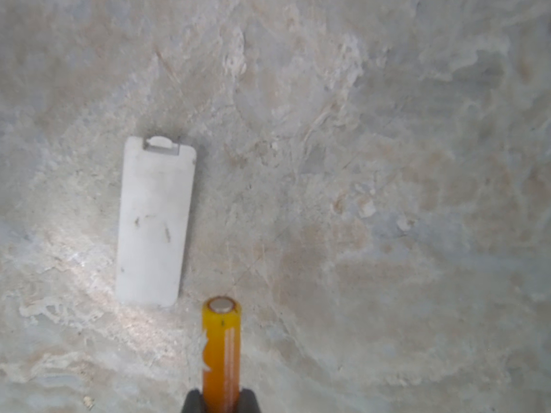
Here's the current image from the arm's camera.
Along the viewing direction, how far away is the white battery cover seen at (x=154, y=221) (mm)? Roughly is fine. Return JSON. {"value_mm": 112}
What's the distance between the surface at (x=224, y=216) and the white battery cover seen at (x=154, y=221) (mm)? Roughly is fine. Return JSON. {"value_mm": 27}
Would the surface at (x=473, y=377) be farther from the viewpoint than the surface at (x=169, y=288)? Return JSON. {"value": true}
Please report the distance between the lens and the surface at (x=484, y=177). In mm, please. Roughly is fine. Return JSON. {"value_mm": 145}
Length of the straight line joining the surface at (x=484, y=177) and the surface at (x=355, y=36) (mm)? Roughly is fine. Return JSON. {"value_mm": 73}
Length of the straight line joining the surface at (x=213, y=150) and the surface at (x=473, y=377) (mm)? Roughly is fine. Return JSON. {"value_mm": 149}
